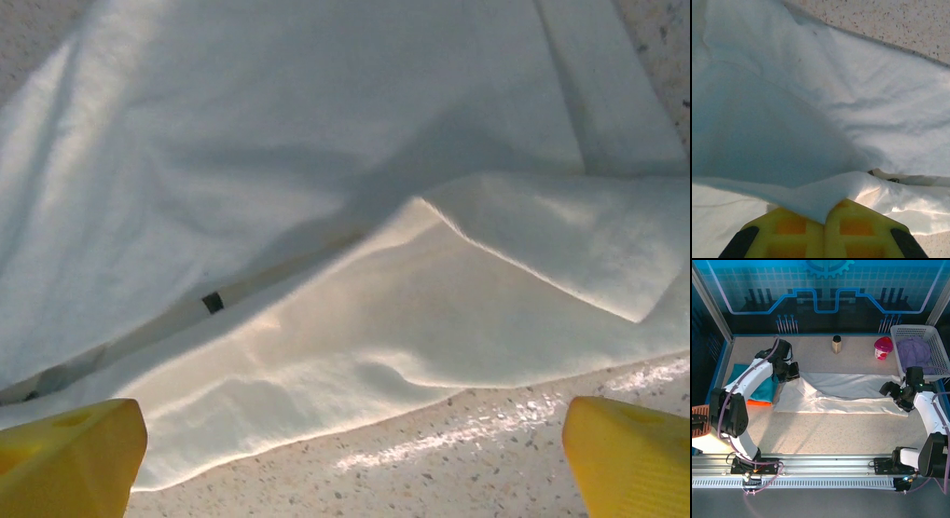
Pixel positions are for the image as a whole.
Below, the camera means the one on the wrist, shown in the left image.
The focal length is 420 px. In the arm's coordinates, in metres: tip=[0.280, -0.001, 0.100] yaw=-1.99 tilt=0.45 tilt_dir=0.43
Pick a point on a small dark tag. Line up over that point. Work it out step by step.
Small dark tag: pixel (213, 302)
Where the gripper would land: (424, 313)
Gap right in the image ≈ -0.107 m
Gap up in the image ≈ -0.005 m (measured in the arm's xy plane; from this camera angle, the point appears above the landing spot)
Image right, in the arm's axes = (cos(yaw), sin(yaw)) = (cos(-1.99), sin(-1.99)) = (-0.407, -0.913)
Image up, in the arm's axes = (-sin(yaw), cos(yaw)) = (0.913, -0.407)
Move = gap right * image right + gap up * image up = -0.107 * (-0.407, -0.913) + (-0.005) * (0.913, -0.407) = (0.039, 0.100) m
Target = tip + move = (0.280, -0.001) + (0.039, 0.100) = (0.319, 0.099) m
Distance to move = sqrt(0.039^2 + 0.100^2) = 0.107 m
Lined up to begin with (within 0.02 m)? 0.107 >= 0.02, so no
